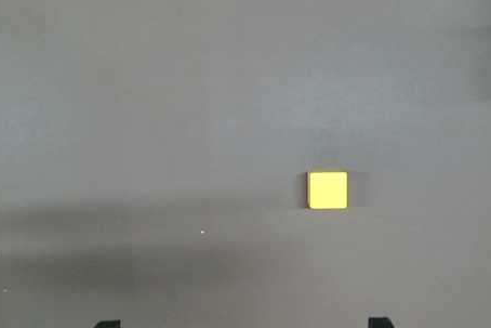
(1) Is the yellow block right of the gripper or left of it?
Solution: right
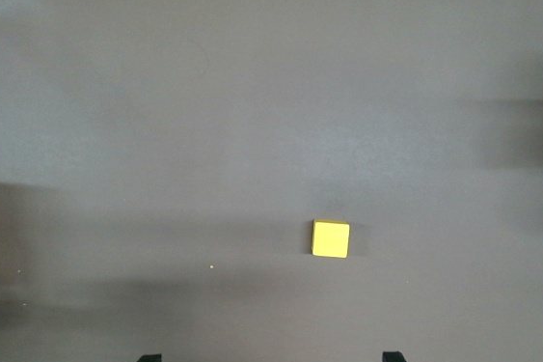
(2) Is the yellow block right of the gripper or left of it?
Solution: right
